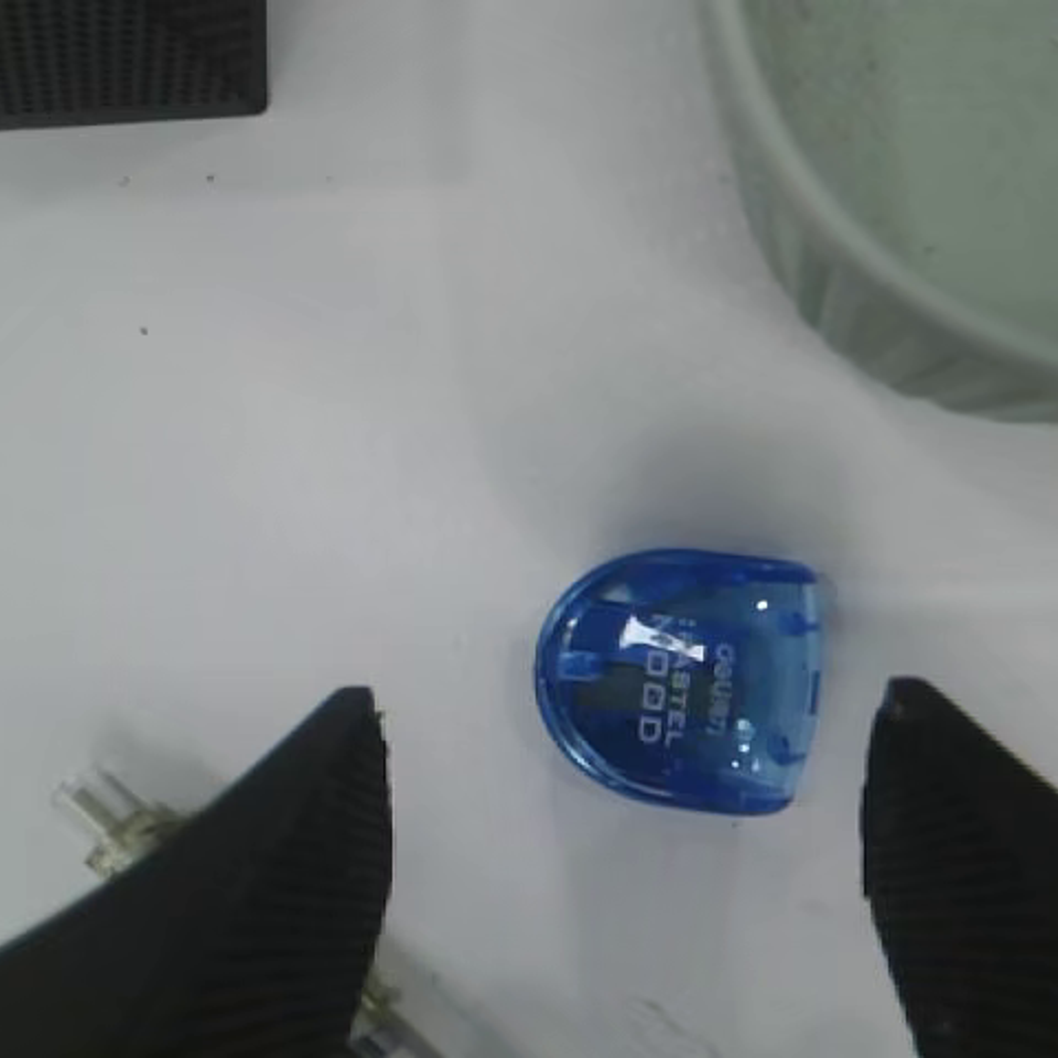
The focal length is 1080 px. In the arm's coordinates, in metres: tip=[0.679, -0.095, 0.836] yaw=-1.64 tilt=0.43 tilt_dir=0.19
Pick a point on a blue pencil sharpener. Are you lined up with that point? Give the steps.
Blue pencil sharpener: at (677, 673)
Going straight down, the gripper lands at: (640, 665)
Offset right in the image ~ 0.005 m
Offset up in the image ~ -0.001 m
Image right, in the arm's axes = (cos(yaw), sin(yaw)) = (cos(-1.64), sin(-1.64)) = (-0.069, -0.998)
Image up, in the arm's axes = (-sin(yaw), cos(yaw)) = (0.998, -0.069)
Move = offset right * image right + offset up * image up = 0.005 * (-0.069, -0.998) + (-0.001) * (0.998, -0.069) = (-0.001, -0.005) m
New position = tip + move = (0.679, -0.095) + (-0.001, -0.005) = (0.678, -0.100) m
Distance to move = sqrt((-0.001)**2 + (-0.005)**2) = 0.005 m
Lined up (within 0.02 m)? 0.005 < 0.02, so yes
